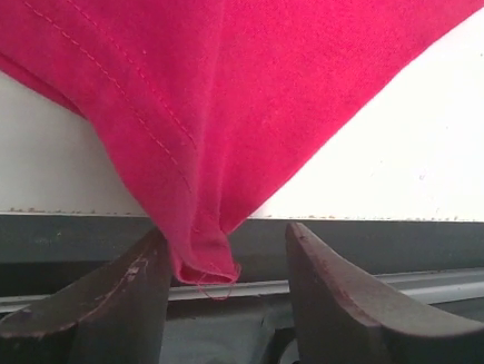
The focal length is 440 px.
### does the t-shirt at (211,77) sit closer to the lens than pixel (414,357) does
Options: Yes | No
No

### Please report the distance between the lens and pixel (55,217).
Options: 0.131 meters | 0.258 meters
0.131 meters

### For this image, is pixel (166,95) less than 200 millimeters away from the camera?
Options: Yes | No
Yes

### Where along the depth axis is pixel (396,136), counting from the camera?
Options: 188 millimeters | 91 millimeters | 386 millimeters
188 millimeters

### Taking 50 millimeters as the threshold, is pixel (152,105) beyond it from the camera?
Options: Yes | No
Yes

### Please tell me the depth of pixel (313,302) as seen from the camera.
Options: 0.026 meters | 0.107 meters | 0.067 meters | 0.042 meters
0.107 meters

